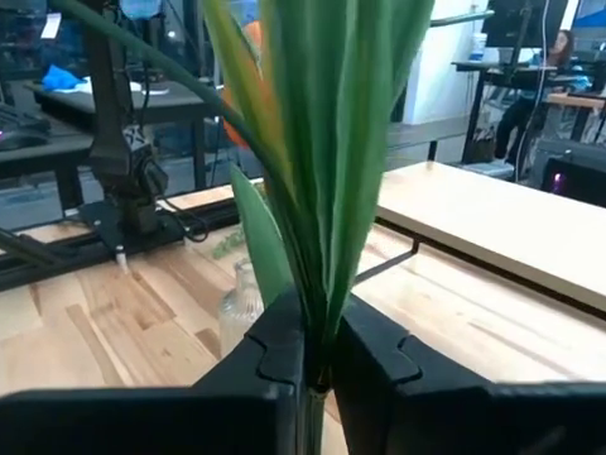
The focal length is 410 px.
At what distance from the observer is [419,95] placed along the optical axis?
447.6 centimetres

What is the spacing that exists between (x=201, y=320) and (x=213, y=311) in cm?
2.1

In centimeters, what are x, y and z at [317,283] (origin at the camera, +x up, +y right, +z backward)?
(-1.2, 0.3, -8.8)

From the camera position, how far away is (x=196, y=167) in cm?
268.6

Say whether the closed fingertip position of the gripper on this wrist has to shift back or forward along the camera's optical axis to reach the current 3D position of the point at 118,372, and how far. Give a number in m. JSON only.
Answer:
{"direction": "forward", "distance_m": 0.283}

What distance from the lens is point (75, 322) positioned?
45.6 centimetres

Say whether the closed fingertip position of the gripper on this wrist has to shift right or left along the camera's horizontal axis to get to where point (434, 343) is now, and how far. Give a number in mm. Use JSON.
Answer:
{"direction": "right", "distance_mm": 141}

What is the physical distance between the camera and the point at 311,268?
0.09 m

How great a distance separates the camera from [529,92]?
119.93 inches

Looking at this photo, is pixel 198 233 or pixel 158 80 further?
pixel 158 80

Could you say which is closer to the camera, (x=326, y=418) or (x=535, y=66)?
(x=326, y=418)

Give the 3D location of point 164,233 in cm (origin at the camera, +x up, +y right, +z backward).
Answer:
(-0.9, -22.0, -63.7)

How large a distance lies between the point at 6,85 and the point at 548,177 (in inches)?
149.32

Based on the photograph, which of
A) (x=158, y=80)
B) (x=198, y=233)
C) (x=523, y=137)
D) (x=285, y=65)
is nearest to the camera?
(x=285, y=65)

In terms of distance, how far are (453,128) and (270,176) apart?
4.91m

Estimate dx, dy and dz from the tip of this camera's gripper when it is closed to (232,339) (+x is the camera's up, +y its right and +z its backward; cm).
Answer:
(-8.2, -6.8, -25.3)

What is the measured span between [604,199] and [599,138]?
2.193 ft

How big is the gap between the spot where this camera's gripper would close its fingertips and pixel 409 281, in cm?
49.4

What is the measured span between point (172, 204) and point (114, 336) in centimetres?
37.8

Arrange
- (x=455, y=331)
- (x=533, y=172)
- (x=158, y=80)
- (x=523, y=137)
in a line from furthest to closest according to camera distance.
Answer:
(x=523, y=137) → (x=533, y=172) → (x=158, y=80) → (x=455, y=331)

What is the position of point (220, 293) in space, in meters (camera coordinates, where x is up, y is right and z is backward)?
(-0.086, -0.108, -0.528)

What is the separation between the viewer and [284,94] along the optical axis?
0.259 ft

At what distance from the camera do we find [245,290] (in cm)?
33.9

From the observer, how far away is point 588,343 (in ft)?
1.56

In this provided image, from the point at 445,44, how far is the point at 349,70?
4.80 meters

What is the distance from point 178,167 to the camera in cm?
334.4
